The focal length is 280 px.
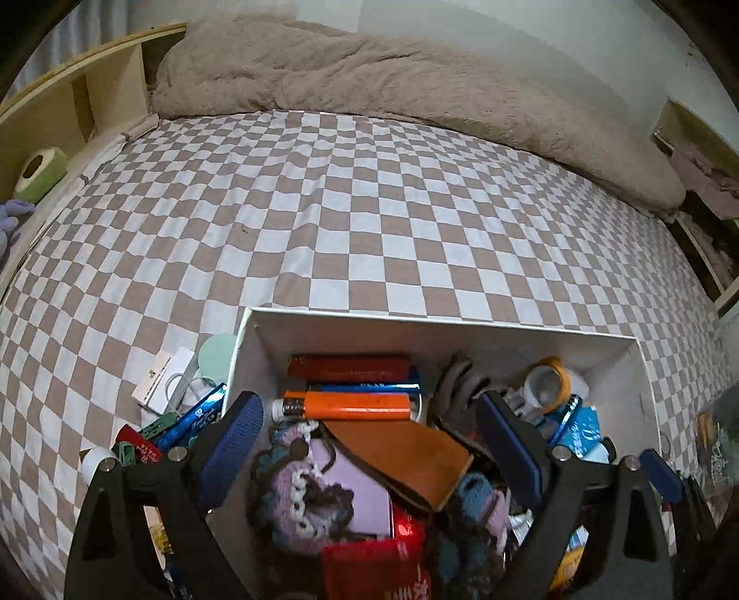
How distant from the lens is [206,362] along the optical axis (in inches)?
8.67

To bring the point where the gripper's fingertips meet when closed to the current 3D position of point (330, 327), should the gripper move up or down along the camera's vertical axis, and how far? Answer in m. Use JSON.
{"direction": "up", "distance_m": 0.029}

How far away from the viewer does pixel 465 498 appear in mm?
130

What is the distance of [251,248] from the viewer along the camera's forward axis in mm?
304

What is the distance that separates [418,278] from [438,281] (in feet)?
0.077

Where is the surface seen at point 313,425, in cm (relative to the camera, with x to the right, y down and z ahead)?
(-3.4, 6.9, 16.8)

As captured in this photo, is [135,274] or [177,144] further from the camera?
[177,144]

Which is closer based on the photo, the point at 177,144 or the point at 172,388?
the point at 172,388

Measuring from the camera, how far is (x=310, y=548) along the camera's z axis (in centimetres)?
11.2

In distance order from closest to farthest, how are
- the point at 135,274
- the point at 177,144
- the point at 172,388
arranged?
1. the point at 172,388
2. the point at 135,274
3. the point at 177,144

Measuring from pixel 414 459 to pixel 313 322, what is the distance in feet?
0.307

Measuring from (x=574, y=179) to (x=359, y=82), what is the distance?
2.152 ft

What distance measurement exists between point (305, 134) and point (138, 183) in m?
0.335

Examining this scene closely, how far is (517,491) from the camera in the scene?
0.212 feet

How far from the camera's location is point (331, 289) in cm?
29.0

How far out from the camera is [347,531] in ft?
0.406

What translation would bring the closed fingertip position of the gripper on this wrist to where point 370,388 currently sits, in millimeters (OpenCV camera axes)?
(3, 13, 52)

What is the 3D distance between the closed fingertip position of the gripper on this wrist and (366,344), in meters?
0.041

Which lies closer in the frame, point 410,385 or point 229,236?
point 410,385

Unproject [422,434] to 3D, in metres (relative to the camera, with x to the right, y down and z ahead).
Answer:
(0.033, 0.071, 0.157)

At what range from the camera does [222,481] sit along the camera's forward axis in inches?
2.67

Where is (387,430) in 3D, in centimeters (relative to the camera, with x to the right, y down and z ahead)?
(1.2, 7.0, 16.3)

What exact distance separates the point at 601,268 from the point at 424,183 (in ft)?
1.219

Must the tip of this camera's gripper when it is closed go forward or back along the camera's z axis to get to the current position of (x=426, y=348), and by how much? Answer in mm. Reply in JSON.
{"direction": "forward", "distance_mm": 41}

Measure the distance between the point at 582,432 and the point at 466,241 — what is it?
276 millimetres

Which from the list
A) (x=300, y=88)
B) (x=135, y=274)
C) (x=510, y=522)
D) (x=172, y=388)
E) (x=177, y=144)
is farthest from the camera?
(x=300, y=88)

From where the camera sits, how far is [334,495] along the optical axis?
0.432 feet
